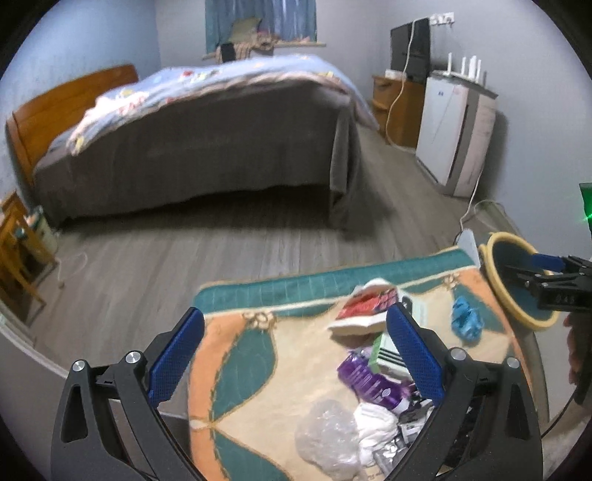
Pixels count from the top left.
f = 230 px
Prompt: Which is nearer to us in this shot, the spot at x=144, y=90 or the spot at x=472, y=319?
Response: the spot at x=472, y=319

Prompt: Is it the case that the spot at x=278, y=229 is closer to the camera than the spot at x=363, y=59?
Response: yes

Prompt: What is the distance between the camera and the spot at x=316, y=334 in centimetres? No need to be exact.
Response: 30 centimetres

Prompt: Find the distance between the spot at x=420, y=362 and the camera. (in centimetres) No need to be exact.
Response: 7 centimetres

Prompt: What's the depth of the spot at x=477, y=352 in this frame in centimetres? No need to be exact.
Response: 24 centimetres

